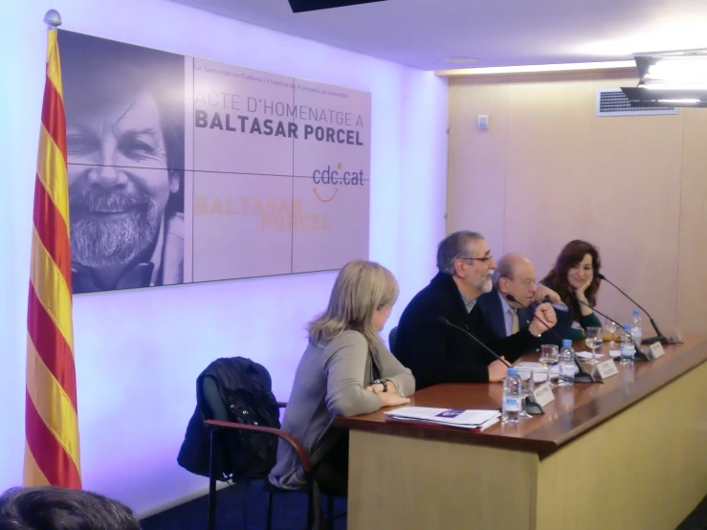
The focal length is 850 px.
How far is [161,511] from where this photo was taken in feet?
13.8

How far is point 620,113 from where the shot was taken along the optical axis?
586cm

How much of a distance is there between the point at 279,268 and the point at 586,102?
8.71 feet

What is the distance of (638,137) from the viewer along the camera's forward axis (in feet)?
19.1

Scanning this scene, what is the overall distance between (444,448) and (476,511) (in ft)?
0.68

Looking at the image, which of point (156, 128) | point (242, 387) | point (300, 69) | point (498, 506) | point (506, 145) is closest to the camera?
point (498, 506)

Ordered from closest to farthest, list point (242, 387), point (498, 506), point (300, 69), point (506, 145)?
point (498, 506) < point (242, 387) < point (300, 69) < point (506, 145)

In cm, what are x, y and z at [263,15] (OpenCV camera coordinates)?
(-47, -129, 438)

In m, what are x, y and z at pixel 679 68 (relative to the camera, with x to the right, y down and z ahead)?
(1.53, -0.92, 3.95)

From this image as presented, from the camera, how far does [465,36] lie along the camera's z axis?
483 cm

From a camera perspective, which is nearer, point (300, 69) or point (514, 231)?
point (300, 69)

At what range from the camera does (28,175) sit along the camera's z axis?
11.4 ft

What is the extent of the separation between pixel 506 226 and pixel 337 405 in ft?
12.7

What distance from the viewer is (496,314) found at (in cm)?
432

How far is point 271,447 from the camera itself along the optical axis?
10.7 ft

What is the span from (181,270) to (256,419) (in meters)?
1.13

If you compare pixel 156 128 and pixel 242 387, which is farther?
pixel 156 128

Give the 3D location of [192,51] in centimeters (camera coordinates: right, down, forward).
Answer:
(-80, -107, 423)

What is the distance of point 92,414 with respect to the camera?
375cm

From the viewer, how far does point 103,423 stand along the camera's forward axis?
150 inches

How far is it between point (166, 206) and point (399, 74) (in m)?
2.49

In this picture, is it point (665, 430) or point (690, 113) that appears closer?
point (665, 430)

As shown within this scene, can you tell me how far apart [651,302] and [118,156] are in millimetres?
3807
